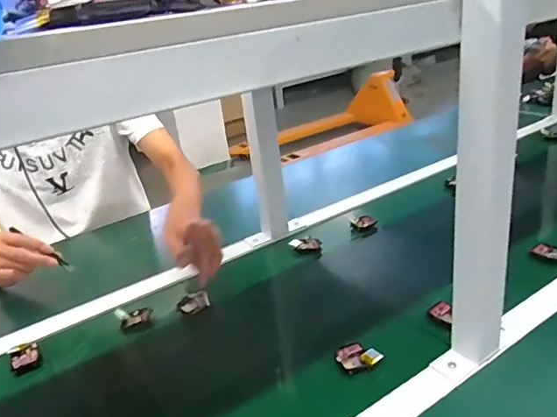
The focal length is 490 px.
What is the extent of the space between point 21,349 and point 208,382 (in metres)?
0.283

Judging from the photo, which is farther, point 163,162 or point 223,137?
point 223,137

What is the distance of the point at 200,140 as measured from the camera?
2.725 metres

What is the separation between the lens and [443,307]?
0.644 meters

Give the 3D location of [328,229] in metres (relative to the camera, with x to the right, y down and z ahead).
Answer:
(0.092, 0.039, 0.894)

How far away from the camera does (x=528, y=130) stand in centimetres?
129.5

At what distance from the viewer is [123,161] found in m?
1.046

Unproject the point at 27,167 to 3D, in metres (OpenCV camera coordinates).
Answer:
(-0.487, -0.079, 0.958)

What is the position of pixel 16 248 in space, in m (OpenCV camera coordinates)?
(-0.395, 0.060, 0.746)

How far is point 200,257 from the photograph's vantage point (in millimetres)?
719

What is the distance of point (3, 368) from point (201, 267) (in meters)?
0.285

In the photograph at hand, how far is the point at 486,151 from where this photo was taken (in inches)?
18.36

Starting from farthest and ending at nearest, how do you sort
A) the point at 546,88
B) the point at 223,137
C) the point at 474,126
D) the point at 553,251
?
the point at 223,137
the point at 546,88
the point at 553,251
the point at 474,126

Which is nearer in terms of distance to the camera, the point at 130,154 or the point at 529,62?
the point at 130,154

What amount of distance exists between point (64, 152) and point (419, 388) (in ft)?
2.591

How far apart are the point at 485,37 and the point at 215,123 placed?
7.612ft

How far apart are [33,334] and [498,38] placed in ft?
2.245

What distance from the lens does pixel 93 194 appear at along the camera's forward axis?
3.357ft

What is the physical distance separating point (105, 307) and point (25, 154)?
16.32 inches

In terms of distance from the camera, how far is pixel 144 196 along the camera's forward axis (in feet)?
3.709

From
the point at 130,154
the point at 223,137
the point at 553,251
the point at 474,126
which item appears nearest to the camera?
the point at 474,126

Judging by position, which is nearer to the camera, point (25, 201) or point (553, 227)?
point (25, 201)

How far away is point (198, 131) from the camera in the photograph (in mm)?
2702
